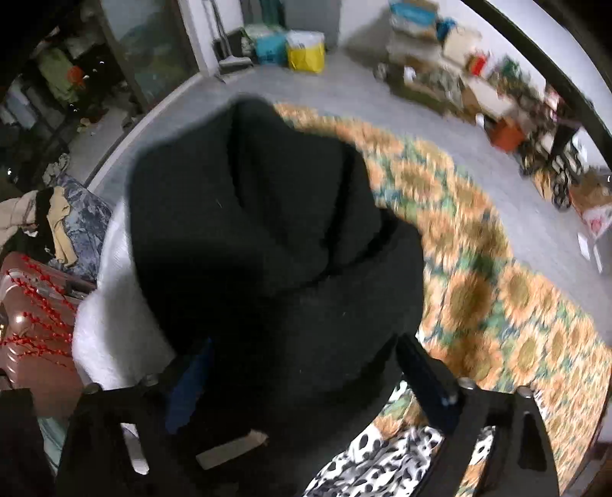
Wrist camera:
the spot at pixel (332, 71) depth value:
128.6 centimetres
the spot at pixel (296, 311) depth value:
11.9 centimetres
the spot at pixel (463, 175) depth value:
28.1 centimetres
